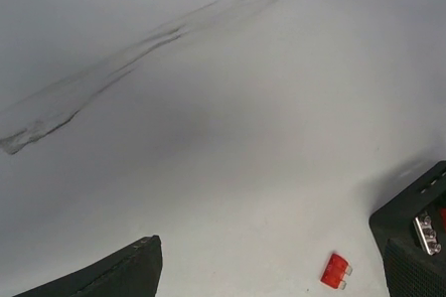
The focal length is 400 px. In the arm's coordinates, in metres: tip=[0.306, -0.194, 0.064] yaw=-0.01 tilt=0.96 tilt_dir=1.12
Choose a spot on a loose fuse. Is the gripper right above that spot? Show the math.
Loose fuse: pixel (335, 272)
Going straight down, the gripper lands at: (200, 225)
Offset right in the image: about 0.084 m
Offset up in the image: about -0.034 m
Image right, in the arm's axes = (cos(yaw), sin(yaw)) = (cos(-0.01), sin(-0.01)) = (1.000, -0.010)
Image up, in the arm's axes = (-sin(yaw), cos(yaw)) = (0.010, 1.000)
Move = offset right * image right + offset up * image up = 0.084 * (1.000, -0.010) + (-0.034) * (0.010, 1.000) = (0.084, -0.035) m
New position = tip + move = (0.306, -0.194) + (0.084, -0.035) = (0.390, -0.229) m
Distance to move = sqrt(0.084^2 + (-0.035)^2) = 0.091 m
Lined up (within 0.02 m)? 0.091 >= 0.02, so no
